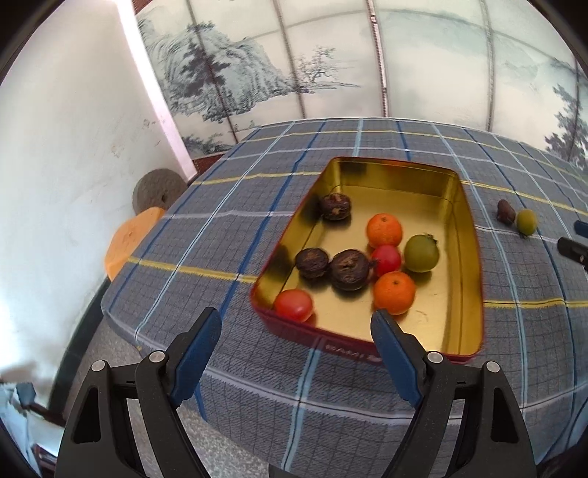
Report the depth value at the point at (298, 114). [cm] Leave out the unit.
110.5
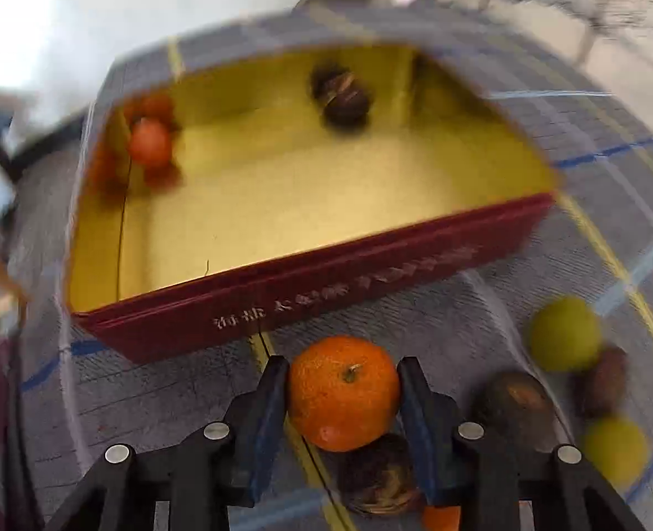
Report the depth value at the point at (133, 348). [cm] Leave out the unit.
12.1
